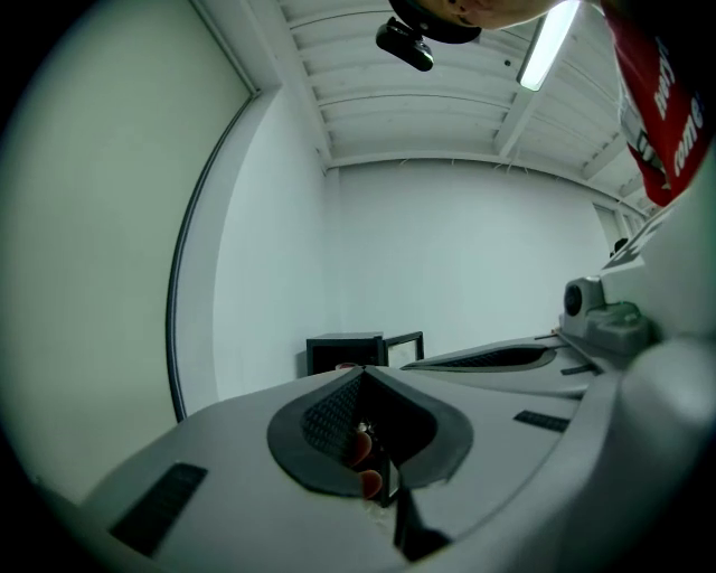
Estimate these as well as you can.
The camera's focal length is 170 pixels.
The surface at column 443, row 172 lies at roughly 1.5 m from the camera.
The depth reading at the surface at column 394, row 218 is 1.5 m.
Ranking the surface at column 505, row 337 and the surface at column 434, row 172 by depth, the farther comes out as the surface at column 434, row 172.
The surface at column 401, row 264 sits 1.4 m from the camera.
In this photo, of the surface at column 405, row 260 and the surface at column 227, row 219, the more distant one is the surface at column 405, row 260.
